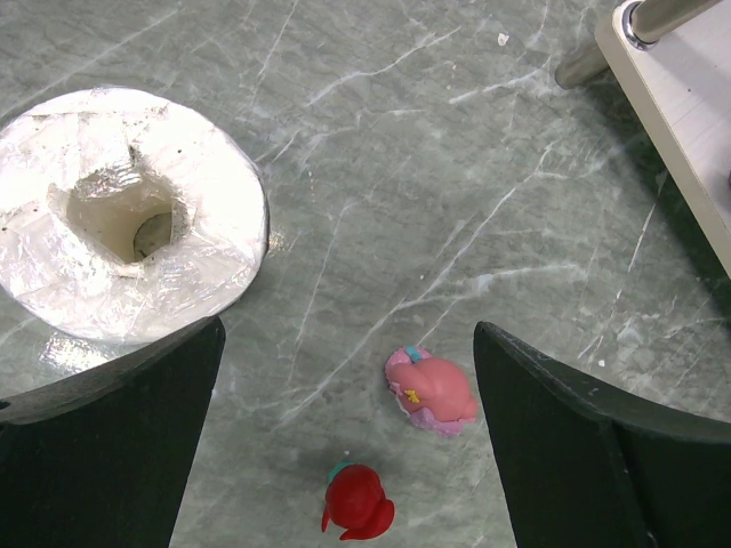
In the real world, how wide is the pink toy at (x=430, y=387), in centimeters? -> 4.2 centimeters.
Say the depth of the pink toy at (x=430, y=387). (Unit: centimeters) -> 24.9 centimeters.
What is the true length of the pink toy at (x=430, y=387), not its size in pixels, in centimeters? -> 6.3 centimeters.
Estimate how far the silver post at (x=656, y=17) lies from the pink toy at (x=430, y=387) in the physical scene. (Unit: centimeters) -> 25.8 centimeters.
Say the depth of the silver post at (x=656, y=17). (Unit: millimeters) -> 266 millimeters.
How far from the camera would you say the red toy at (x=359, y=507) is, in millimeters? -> 242 millimeters.
